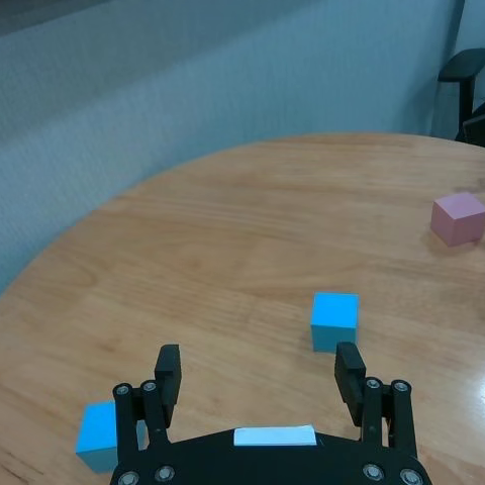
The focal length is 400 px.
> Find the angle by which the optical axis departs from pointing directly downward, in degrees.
Roughly 52°.
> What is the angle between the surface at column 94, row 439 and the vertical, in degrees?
Roughly 90°.
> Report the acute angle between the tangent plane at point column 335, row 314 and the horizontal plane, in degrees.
Roughly 1°.
